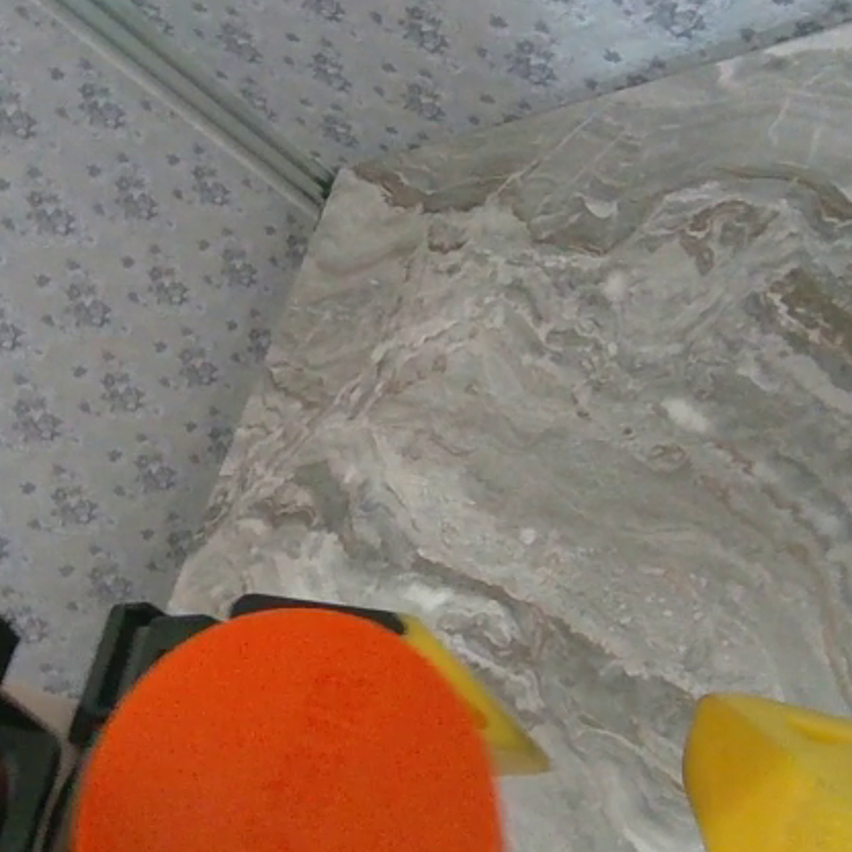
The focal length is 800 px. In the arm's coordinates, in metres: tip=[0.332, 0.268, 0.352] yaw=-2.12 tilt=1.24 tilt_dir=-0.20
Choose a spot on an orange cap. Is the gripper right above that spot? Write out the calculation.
Orange cap: pixel (287, 777)
Spot straight below the gripper: (334, 740)
Error right in the image ≈ -0.005 m
Error up in the image ≈ -0.004 m
Image right, in the arm's axes = (cos(yaw), sin(yaw)) = (cos(-2.12), sin(-2.12)) = (-0.522, -0.853)
Image up, in the arm's axes = (-sin(yaw), cos(yaw)) = (0.853, -0.522)
Move = error right × image right + error up × image up = -0.005 × (-0.522, -0.853) + (-0.004) × (0.853, -0.522) = (-0.001, 0.006) m
Target = tip + move = (0.332, 0.268) + (-0.001, 0.006) = (0.331, 0.274) m
Distance to move = √((-0.001)² + 0.006²) = 0.006 m
Lined up (within 0.02 m)? 0.006 < 0.02, so yes
